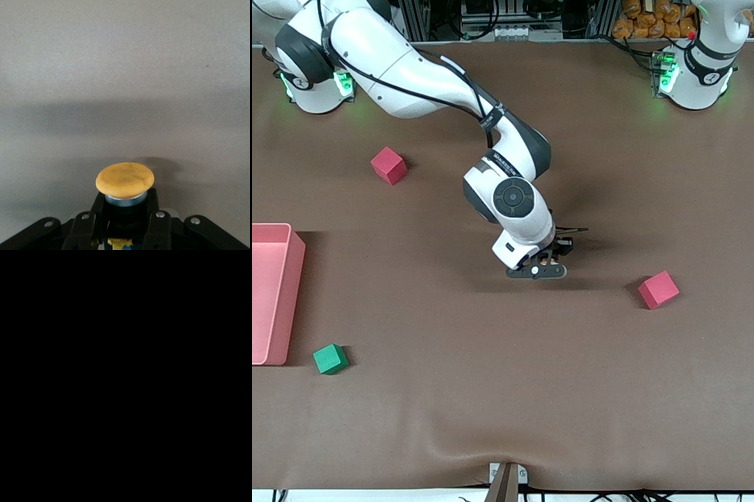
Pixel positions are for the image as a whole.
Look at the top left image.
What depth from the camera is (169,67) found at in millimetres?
148

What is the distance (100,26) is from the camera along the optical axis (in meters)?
0.158

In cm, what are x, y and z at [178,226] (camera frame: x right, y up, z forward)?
(3.0, -5.7, 11.1)

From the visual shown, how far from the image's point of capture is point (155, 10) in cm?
14.4

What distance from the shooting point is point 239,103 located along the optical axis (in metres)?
0.138

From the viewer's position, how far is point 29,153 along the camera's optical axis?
0.200 meters

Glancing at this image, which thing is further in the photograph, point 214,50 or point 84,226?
point 214,50

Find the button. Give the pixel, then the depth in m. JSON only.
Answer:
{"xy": [125, 179], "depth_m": 0.135}

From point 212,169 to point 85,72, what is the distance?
12.7 cm

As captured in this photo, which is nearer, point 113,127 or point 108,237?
point 108,237

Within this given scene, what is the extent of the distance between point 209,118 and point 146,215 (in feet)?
0.272

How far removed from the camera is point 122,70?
0.159 meters

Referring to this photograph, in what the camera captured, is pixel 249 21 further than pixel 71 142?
No

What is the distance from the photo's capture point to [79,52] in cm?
16.7

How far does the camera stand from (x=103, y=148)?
17.6 cm

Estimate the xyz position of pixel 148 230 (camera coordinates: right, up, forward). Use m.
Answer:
(0.011, -0.051, 0.097)

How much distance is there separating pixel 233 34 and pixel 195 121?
0.215 feet

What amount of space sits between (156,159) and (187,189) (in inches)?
1.39
